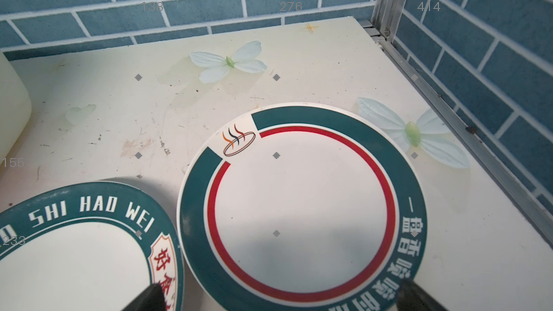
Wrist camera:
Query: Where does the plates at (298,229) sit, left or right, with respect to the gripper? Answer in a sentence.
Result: That's right.
